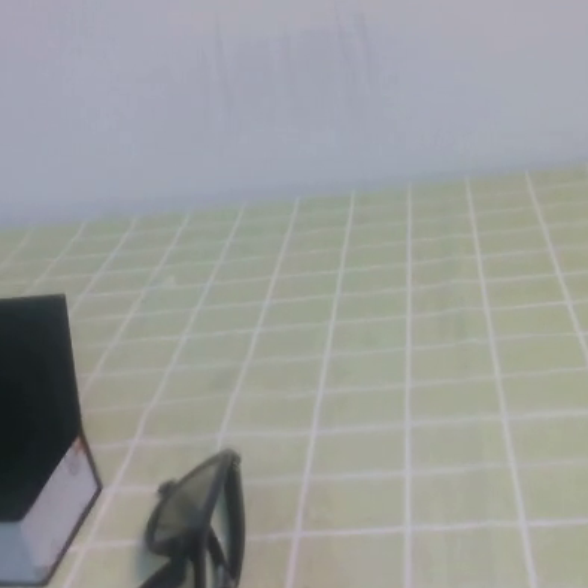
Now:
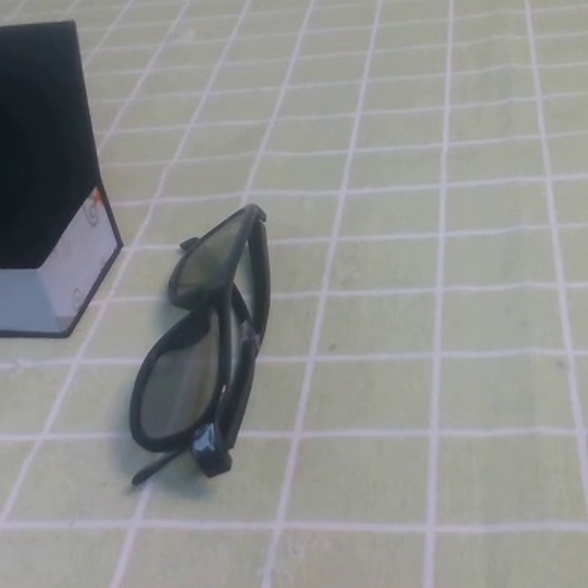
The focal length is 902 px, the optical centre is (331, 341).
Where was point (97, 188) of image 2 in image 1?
[79, 438]
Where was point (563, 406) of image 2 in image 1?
out of view
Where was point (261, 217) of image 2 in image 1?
[236, 459]
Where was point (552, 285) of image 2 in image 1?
[515, 524]
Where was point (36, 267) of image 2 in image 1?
[18, 521]
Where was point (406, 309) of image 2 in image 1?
[376, 550]
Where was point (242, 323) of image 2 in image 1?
[218, 568]
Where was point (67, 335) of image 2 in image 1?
[45, 583]
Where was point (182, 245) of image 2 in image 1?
[160, 488]
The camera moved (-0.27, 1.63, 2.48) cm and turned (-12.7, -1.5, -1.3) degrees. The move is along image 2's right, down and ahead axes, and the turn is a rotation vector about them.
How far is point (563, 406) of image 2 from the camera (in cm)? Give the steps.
Match in image 1: out of view, so can't triangulate
Estimated depth ~ 32.3 cm
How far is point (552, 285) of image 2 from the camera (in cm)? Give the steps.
Match in image 1: (515, 524)
Lens distortion: small
With the camera's turn undone = (515, 524) rotated by (12.7, 1.5, 1.3) degrees = (534, 326)
Parallax in y = 326 - 285 = 41 px
Pixels from centre = 326 - 341 = -15 px
Depth = (focal length * move down - pixels from centre * move ahead) / parallax = (902 * 1.63 - (-15) * 2.48) / 41 = (1470.26 - (-37.2)) / 41 = 1507.46 / 41 = 36.8 cm
